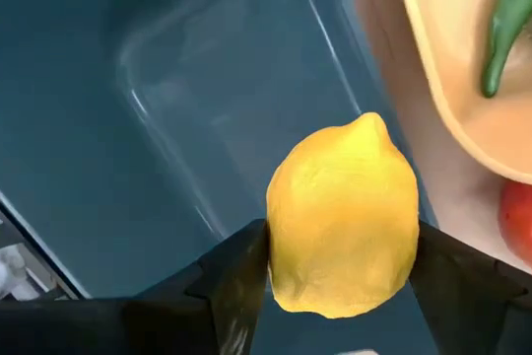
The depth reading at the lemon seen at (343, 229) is 3 inches.
